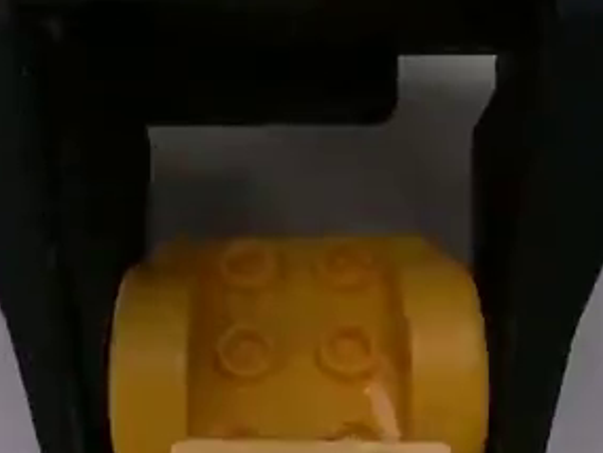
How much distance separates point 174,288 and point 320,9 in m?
0.044

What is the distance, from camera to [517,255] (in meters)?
0.110

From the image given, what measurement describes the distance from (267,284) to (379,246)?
0.018m

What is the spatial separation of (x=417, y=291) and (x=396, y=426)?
0.063 feet

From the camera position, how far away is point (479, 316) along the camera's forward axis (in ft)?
0.380

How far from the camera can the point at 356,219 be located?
173 millimetres

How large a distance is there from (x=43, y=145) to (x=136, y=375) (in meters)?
0.034

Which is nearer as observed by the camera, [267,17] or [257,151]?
[267,17]

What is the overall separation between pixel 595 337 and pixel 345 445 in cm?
8.4

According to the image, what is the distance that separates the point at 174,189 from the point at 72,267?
62mm

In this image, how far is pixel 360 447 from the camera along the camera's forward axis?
0.090 metres

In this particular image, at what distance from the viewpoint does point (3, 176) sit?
111mm

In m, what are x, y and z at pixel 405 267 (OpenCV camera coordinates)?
(0.015, 0.006, 0.120)

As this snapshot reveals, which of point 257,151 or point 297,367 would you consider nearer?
point 297,367

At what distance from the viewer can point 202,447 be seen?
0.299ft

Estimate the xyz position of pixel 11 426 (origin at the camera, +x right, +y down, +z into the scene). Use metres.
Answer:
(-0.052, 0.036, 0.146)

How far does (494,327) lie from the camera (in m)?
0.119

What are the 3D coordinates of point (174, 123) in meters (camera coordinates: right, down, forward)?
(-0.024, -0.020, 0.160)

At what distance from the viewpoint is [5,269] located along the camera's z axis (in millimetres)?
114

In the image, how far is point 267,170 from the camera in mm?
180
